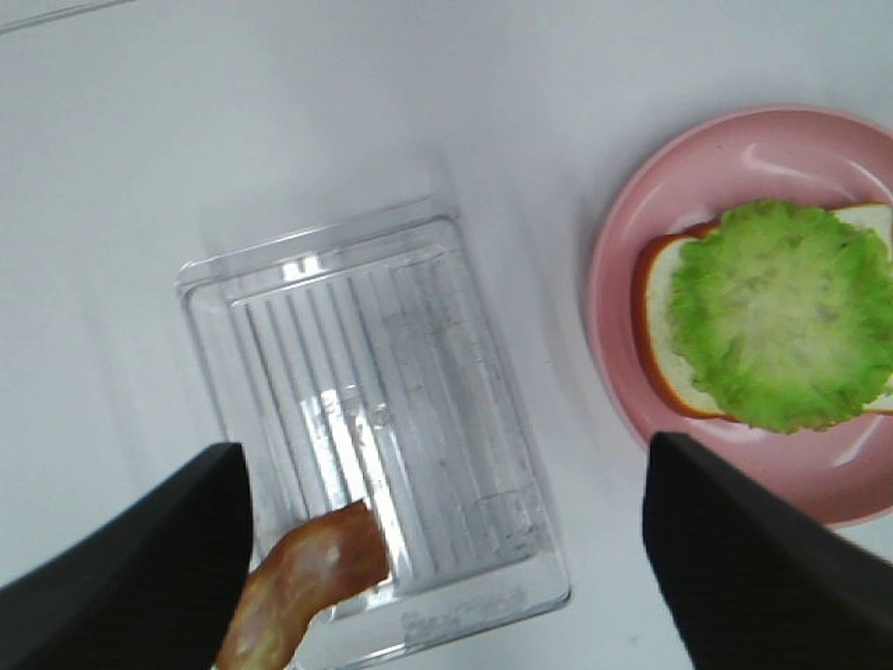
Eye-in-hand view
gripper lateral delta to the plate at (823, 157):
Right 202 mm.
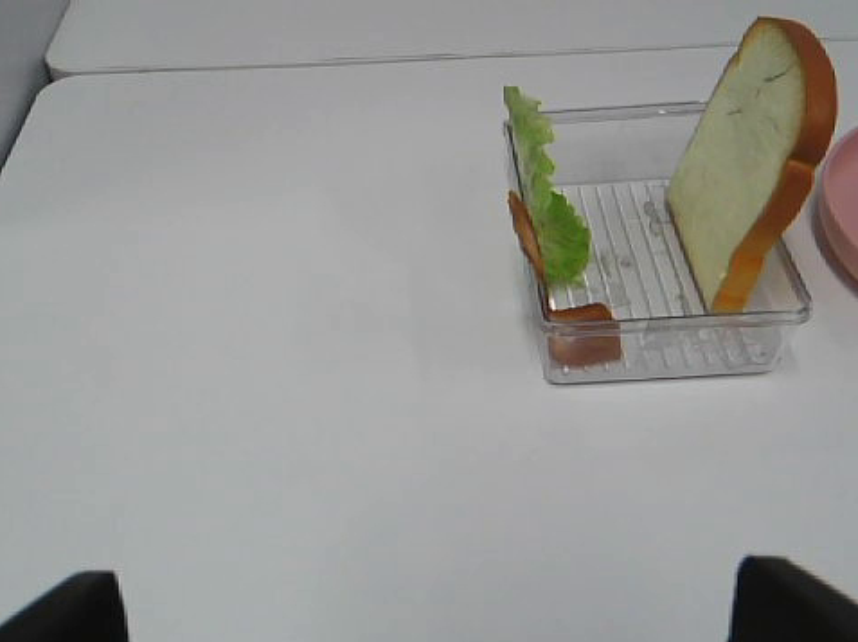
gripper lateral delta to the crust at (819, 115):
Right 189 mm.
